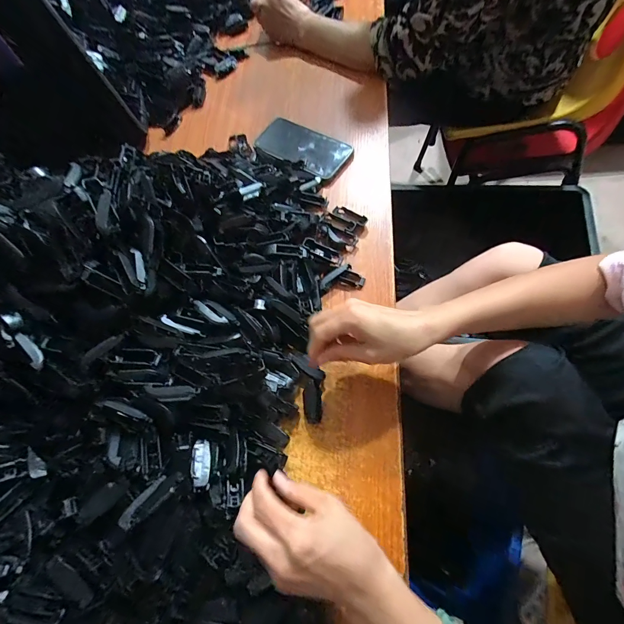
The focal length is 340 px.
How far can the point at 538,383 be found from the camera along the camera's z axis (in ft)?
1.050

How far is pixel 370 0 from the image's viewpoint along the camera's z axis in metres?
0.680

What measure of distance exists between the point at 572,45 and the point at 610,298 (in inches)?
22.87

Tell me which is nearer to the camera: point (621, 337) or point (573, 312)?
point (573, 312)

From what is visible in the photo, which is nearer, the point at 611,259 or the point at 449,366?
the point at 611,259

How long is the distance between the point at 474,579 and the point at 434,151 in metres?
1.215

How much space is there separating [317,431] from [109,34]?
0.809 m

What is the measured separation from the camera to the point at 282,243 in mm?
435

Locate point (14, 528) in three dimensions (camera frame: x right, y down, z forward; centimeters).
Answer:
(-28.0, 20.4, 31.6)

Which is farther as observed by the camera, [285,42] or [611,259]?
[285,42]

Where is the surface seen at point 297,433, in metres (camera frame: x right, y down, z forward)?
(-0.017, 0.139, 0.383)

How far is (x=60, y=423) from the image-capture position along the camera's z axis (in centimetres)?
34.8

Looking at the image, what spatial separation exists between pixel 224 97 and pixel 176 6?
0.901 ft

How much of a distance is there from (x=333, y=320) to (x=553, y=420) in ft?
0.752

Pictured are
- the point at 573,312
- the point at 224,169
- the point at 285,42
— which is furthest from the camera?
the point at 285,42

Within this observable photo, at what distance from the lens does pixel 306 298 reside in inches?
17.11

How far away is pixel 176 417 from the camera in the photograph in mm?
330

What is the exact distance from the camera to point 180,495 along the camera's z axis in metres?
0.313

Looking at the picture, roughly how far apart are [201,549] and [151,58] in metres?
0.800

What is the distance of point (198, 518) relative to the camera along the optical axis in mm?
305

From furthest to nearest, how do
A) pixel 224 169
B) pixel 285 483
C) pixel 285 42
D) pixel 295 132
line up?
pixel 285 42 → pixel 295 132 → pixel 224 169 → pixel 285 483

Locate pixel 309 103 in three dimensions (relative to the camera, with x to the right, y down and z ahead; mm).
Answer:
(-5, -360, 580)

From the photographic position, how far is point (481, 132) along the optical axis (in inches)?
29.37
